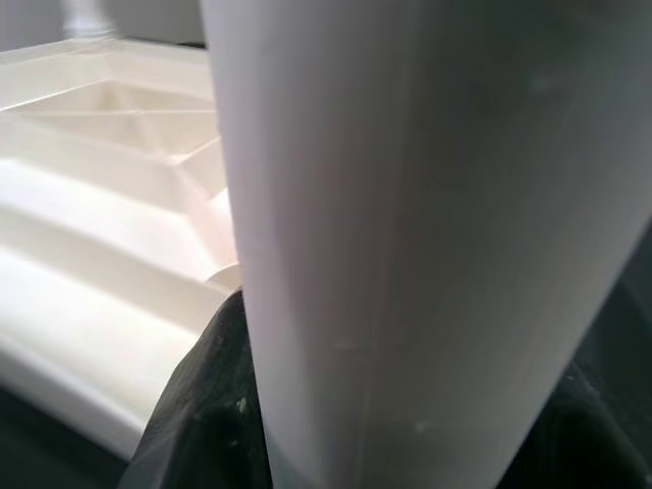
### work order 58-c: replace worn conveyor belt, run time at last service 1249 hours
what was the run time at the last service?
the run time at the last service was 1249 hours.

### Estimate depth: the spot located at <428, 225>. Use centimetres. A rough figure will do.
From the lens, the spot located at <428, 225> is about 5 centimetres away.

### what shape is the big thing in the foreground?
rounded, like a cylinder or tapered tube

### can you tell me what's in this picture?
a close-up of a smooth grey-white rounded object between dark gripper-like parts, with a cream-coloured molded surface behind it on the left.

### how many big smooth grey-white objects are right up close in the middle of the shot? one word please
one

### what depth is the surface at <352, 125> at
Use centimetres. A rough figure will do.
Measured from the camera, the surface at <352, 125> is 4 centimetres away.

